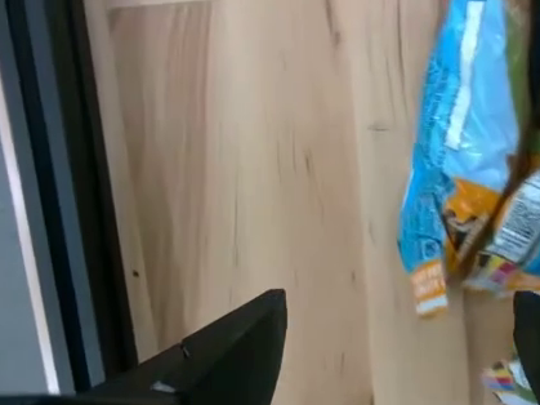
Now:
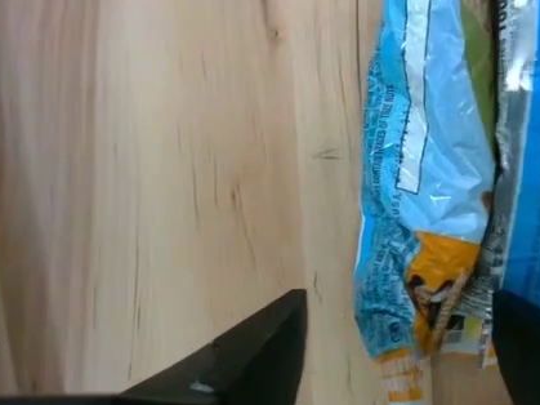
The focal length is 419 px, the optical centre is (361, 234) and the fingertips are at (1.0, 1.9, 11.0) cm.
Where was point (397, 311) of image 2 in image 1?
[432, 235]
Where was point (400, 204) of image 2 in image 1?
[444, 157]
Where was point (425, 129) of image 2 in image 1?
[469, 103]
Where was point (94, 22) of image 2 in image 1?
[206, 38]
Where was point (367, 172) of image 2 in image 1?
[421, 133]
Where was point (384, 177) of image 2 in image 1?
[434, 137]
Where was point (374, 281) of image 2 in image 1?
[416, 213]
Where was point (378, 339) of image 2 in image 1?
[414, 256]
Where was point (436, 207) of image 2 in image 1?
[471, 161]
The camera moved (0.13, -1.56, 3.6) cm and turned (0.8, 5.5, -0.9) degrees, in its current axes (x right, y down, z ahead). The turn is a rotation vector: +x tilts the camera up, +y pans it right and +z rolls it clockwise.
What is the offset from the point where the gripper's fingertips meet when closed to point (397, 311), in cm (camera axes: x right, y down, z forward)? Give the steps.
Match in image 1: (432, 235)
Lens distortion: small
Corrected for the turn = (432, 235) rotated by (-0.8, -5.5, 0.9) degrees = (391, 242)
Shift in y = 242 - 311 = -69 px
Pixels from centre = 242 - 234 = 8 px
Depth = (focal length * move down - pixels from centre * move ahead) / shift = (419 * (-1.56) - 8 * 3.6) / (-69) = (-653.64 - 28.8) / (-69) = -682.44 / (-69) = 9.9 cm
Right of the camera = (x - centre x) * depth / focal length = (397 - 361) * 9.9 / 419 = 0.9 cm
Down from the camera = (y - centre y) * depth / focal length = (311 - 234) * 9.9 / 419 = 1.8 cm
Offset = (right, down, depth) - fingertips = (0.9, 1.8, 9.9) - (1.0, 1.9, 11.0) = (-0.1, -0.1, -1.1) cm
Would the fingertips close on that exact spot? yes
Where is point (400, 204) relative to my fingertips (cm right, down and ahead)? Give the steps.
Match in image 1: (444, 157)
Lens distortion: small
Corrected for the turn = (444, 157) rotated by (-0.8, -5.5, 0.9) degrees = (404, 165)
Shift in y = 165 - 204 = -39 px
Pixels from centre = 165 - 234 = -69 px
Depth = (focal length * move down - pixels from centre * move ahead) / shift = (419 * (-1.56) - (-69) * 3.6) / (-39) = (-653.64 - (-248.4)) / (-39) = -405.24 / (-39) = 10.4 cm
Right of the camera = (x - centre x) * depth / focal length = (400 - 361) * 10.4 / 419 = 1.0 cm
Down from the camera = (y - centre y) * depth / focal length = (204 - 234) * 10.4 / 419 = -0.7 cm
Offset = (right, down, depth) - fingertips = (1.0, -0.7, 10.4) - (1.0, 1.9, 11.0) = (0.0, -2.6, -0.6) cm
Would the fingertips close on that exact spot? no
